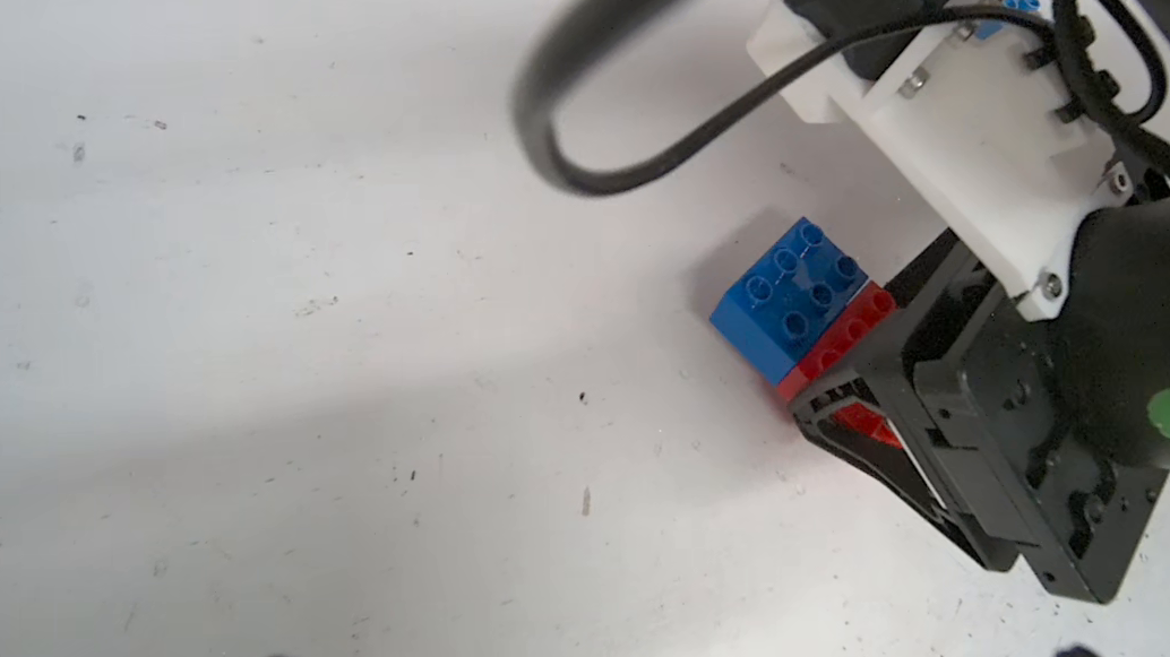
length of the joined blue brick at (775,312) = 5.0 cm
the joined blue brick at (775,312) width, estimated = 3.3 cm
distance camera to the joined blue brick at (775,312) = 26.8 cm
